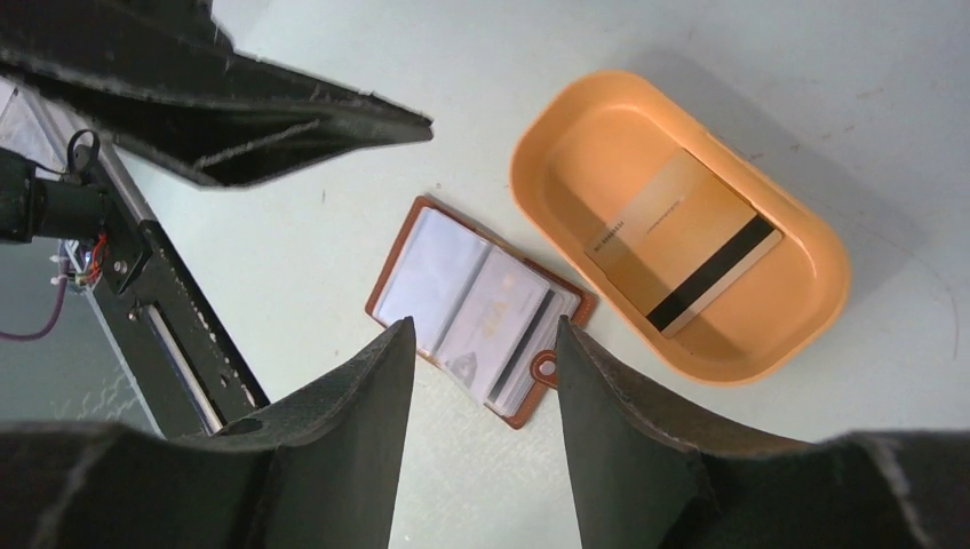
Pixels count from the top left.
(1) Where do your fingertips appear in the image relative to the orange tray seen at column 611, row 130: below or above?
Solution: below
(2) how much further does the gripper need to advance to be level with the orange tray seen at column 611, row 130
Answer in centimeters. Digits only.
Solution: 19.2
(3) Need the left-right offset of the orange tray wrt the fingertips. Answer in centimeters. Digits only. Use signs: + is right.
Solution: +8.1
